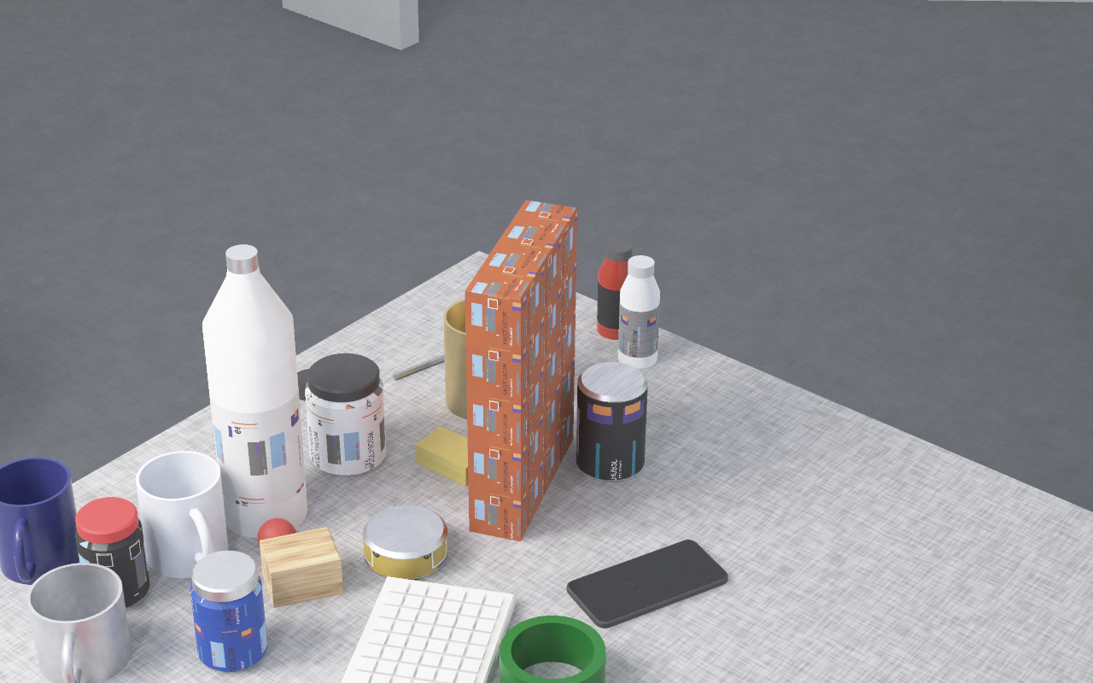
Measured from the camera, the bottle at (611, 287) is 7.3 ft away.
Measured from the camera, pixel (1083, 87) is 15.6 ft away.
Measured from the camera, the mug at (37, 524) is 6.0 ft away.
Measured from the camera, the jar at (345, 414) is 6.5 ft away.
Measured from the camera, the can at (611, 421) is 6.5 ft away.
